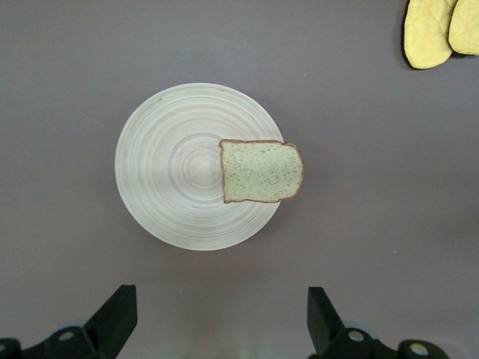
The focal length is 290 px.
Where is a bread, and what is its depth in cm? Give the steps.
Location: (263, 172)
Edges: (223, 171), (303, 170)
Span in the image = √((303 - 223)² + (171 - 170)²) = 80 px
Real span ≈ 13.9 cm
Distance = focal length · real span / span in the image = 290 · 13.9 / 80 = 50.4 cm
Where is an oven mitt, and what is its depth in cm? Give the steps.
Location: (428, 48)
Edges: (404, 33), (447, 34)
Span in the image = √((447 - 404)² + (34 - 33)²) = 43 px
Real span ≈ 7.3 cm
Distance = focal length · real span / span in the image = 290 · 7.3 / 43 = 49.2 cm
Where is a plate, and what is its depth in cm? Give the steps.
Location: (168, 172)
Edges: (194, 249), (202, 84)
Span in the image = √((202 - 194)² + (249 - 84)²) = 165 px
Real span ≈ 29.4 cm
Distance = focal length · real span / span in the image = 290 · 29.4 / 165 = 51.7 cm
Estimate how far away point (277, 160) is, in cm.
49.0
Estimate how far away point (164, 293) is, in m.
0.597
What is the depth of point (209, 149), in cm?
52.3
